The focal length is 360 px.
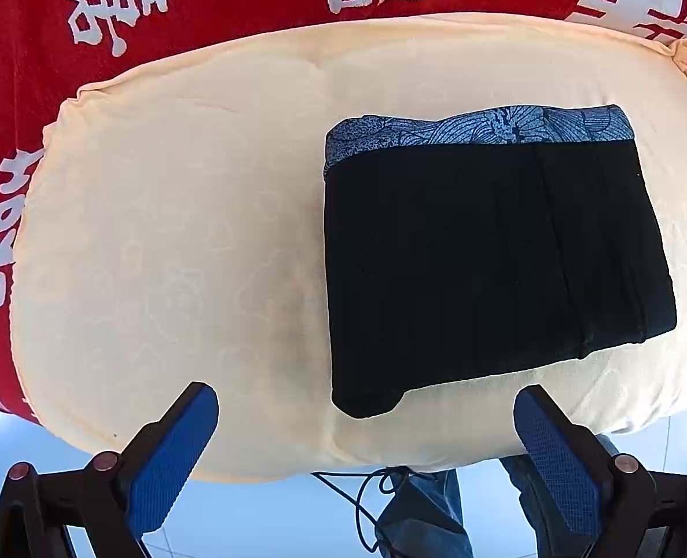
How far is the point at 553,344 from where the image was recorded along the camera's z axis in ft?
0.689

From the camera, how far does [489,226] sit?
0.224m

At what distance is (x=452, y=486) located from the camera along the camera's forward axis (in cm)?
57.8

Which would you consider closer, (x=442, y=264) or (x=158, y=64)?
(x=442, y=264)

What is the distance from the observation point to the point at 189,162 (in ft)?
1.175

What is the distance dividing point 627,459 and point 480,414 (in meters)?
0.246

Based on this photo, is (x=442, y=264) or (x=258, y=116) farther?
(x=258, y=116)

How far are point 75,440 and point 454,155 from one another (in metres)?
0.503

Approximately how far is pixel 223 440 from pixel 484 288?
10.40 inches

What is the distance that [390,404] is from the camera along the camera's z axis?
0.238m

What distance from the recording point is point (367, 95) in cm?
35.8

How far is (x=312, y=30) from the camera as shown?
0.368m

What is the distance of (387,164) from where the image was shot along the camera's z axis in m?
0.238

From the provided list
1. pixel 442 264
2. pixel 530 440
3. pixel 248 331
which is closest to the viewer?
pixel 530 440

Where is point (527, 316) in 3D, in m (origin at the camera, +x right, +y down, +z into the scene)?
(0.121, 0.025, 0.213)

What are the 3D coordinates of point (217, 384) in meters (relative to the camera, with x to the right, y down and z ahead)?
(-0.118, 0.097, 0.309)

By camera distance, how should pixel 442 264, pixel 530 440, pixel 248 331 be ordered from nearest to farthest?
pixel 530 440 < pixel 442 264 < pixel 248 331

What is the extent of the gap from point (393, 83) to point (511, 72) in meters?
0.143

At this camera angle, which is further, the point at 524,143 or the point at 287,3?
the point at 287,3

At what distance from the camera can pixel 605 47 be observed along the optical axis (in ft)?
1.085

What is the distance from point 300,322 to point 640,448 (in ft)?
3.524

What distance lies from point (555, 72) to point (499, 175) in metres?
0.255

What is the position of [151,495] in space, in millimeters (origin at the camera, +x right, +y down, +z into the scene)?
(-48, 52, 67)
